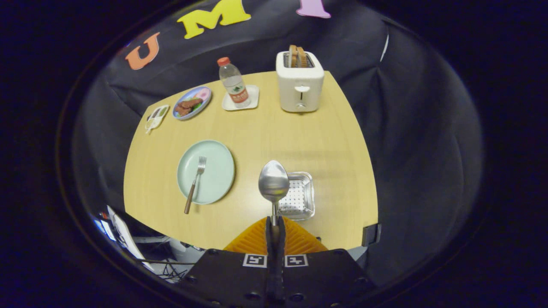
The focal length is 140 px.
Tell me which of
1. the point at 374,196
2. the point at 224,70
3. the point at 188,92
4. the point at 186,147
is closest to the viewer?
the point at 224,70

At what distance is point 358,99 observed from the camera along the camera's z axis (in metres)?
0.65

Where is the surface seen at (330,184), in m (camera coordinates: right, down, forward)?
(0.139, 0.086, 0.342)

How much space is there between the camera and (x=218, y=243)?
29.4cm

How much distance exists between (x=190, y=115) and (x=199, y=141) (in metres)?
0.17

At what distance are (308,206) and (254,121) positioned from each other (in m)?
0.33

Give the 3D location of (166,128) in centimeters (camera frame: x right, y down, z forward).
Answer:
(-50.5, -14.6, 45.8)

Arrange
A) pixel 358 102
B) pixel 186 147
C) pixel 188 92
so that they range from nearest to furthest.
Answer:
pixel 186 147
pixel 188 92
pixel 358 102

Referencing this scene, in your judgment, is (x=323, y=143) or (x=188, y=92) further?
(x=188, y=92)

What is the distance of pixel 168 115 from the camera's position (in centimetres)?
48.9

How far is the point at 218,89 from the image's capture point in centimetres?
50.9

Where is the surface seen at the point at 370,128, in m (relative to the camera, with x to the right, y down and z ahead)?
(0.486, -0.168, 0.588)

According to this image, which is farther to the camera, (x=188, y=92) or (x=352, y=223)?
(x=188, y=92)

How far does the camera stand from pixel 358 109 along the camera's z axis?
0.65m

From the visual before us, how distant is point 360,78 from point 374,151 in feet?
1.55

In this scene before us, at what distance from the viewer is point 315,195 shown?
0.34 metres

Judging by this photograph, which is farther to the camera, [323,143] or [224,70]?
[323,143]

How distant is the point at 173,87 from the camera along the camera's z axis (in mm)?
551

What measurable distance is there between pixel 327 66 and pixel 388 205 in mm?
782

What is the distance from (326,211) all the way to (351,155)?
0.20m

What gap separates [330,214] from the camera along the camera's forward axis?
311mm

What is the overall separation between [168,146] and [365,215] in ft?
2.43

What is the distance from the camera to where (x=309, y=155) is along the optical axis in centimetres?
37.6
